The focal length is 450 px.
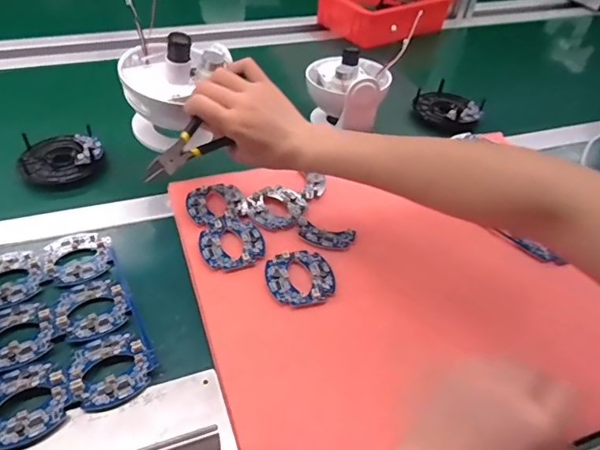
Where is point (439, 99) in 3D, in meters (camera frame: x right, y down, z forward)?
(0.215, -0.195, 0.717)

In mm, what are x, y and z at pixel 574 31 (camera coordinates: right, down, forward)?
(651, -462, 1127)

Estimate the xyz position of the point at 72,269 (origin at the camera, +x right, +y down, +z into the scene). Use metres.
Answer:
(-0.227, 0.044, 0.433)

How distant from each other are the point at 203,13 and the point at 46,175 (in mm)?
887

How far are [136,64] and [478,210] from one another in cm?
37.4

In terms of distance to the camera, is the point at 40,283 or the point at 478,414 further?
the point at 40,283

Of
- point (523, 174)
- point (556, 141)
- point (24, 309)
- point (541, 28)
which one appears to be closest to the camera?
point (523, 174)

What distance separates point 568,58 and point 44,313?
1.345 m

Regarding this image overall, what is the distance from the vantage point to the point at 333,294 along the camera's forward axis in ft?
1.418

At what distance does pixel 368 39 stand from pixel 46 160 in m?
0.649

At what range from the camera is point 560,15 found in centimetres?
107.6

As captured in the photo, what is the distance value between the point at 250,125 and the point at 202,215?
0.122 m

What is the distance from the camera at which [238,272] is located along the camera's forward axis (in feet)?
1.452

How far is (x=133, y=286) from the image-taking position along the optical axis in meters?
0.434

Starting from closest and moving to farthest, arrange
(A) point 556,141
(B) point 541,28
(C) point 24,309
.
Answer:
(C) point 24,309, (A) point 556,141, (B) point 541,28

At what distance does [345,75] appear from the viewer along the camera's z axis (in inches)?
23.25

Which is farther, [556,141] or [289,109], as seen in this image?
[556,141]

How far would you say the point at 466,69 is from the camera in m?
1.200

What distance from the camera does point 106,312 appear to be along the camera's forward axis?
1.322 ft

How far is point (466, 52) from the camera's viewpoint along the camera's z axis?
3.704 ft

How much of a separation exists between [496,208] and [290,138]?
0.192 m

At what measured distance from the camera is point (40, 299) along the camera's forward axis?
40.8cm
